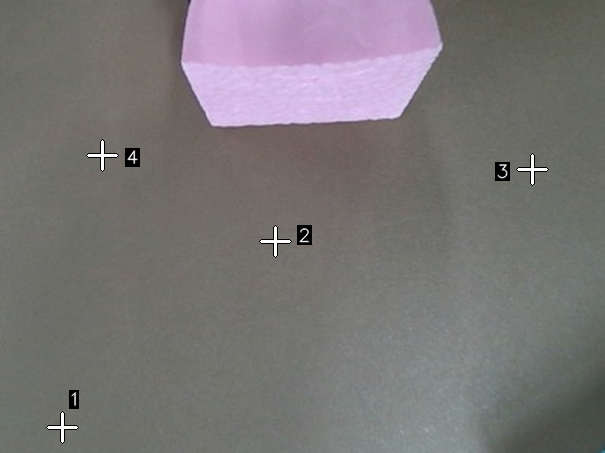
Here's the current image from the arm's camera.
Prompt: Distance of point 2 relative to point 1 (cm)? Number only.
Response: 8.8

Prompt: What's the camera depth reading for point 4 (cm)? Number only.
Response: 18.9

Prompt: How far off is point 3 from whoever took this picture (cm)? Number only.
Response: 19.0

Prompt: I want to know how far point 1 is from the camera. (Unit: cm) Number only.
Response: 18.3

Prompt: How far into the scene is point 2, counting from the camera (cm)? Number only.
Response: 18.8

